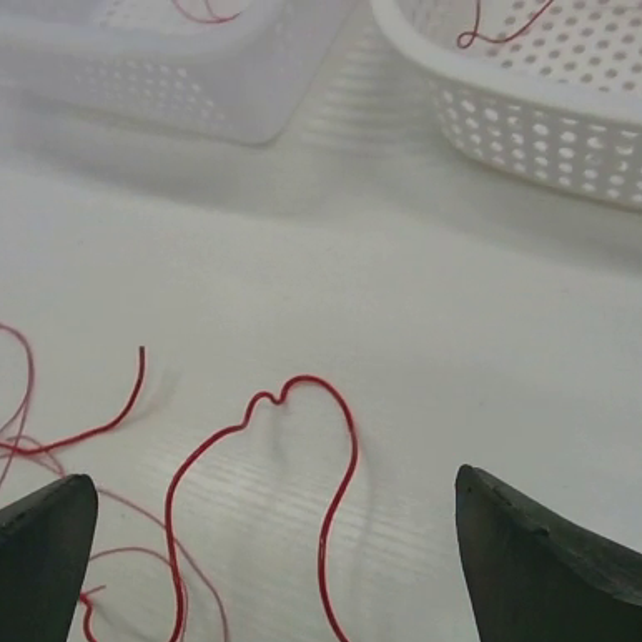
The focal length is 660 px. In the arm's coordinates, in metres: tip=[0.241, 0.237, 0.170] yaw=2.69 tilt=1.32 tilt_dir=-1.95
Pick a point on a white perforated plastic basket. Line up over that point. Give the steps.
White perforated plastic basket: at (571, 107)
Where the gripper would land: (383, 591)
Error right in the picture ≈ 0.094 m
Error up in the picture ≈ 0.151 m
Picture right, in the arm's axes = (cos(yaw), sin(yaw)) = (cos(2.69), sin(2.69)) = (-0.900, 0.436)
Picture up, in the arm's axes = (-sin(yaw), cos(yaw)) = (-0.436, -0.900)
Move = error right × picture right + error up × picture up = 0.094 × (-0.900, 0.436) + 0.151 × (-0.436, -0.900) = (-0.150, -0.095) m
Target = tip + move = (0.241, 0.237) + (-0.150, -0.095) = (0.091, 0.142) m
Distance to move = √((-0.150)² + (-0.095)²) = 0.178 m
Lined up before moving (within 0.02 m)? 0.178 ≥ 0.02, so no
